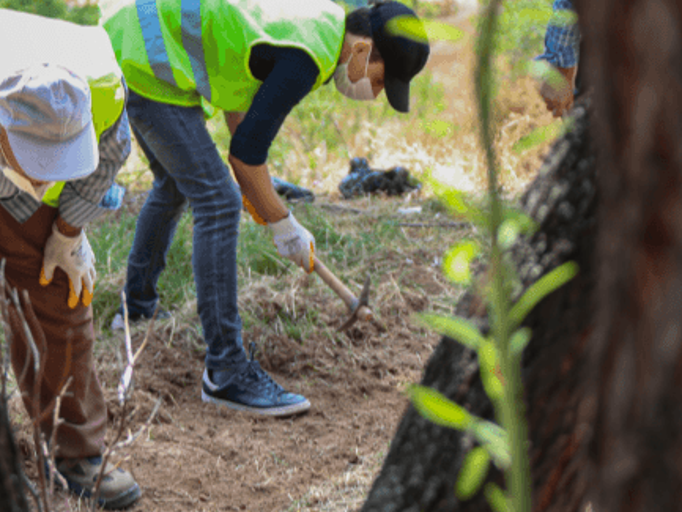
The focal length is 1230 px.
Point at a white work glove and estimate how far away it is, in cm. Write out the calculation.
Location: (70, 263)
Edges: (52, 227), (87, 304)
Size in pixels = sqrt((87 - 52)**2 + (304 - 227)**2) = 85 px
Real size ~ 21.0 cm
Distance = focal length * real size / size in pixels = 1230 * 21.0 / 85 = 303.9 cm
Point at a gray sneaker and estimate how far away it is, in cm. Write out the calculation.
Location: (254, 393)
Edges: (203, 383), (307, 404)
Size in pixels = sqrt((307 - 203)**2 + (404 - 383)**2) = 106 px
Real size ~ 32.3 cm
Distance = focal length * real size / size in pixels = 1230 * 32.3 / 106 = 374.8 cm
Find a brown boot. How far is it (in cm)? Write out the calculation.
Location: (109, 489)
Edges: (57, 463), (139, 498)
Size in pixels = sqrt((139 - 57)**2 + (498 - 463)**2) = 89 px
Real size ~ 23.2 cm
Distance = focal length * real size / size in pixels = 1230 * 23.2 / 89 = 320.6 cm
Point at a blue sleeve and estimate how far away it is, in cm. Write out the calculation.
Location: (273, 104)
Edges: (241, 161), (304, 52)
Size in pixels = sqrt((304 - 241)**2 + (161 - 52)**2) = 126 px
Real size ~ 34.1 cm
Distance = focal length * real size / size in pixels = 1230 * 34.1 / 126 = 332.9 cm
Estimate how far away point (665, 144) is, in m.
1.206
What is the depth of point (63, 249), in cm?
302.3
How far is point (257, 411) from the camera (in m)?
3.718
